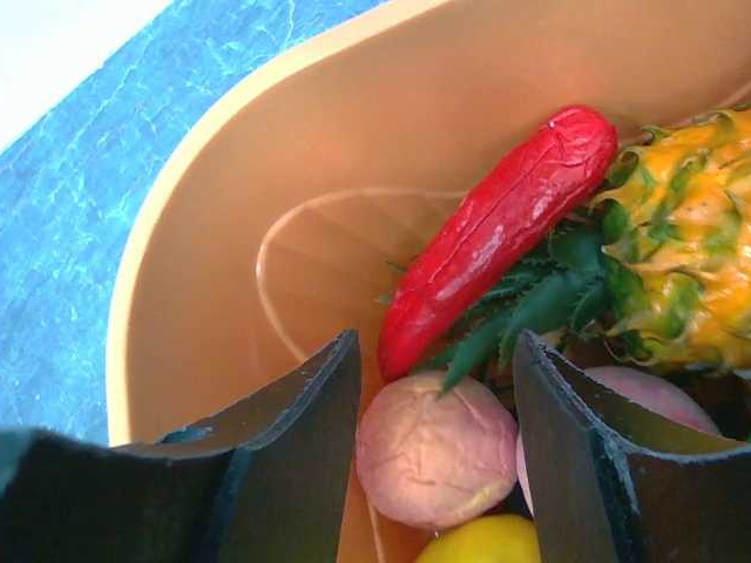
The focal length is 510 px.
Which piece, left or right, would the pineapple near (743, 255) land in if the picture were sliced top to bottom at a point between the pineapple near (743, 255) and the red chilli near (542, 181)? right
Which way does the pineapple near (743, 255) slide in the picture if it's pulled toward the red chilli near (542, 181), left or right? left
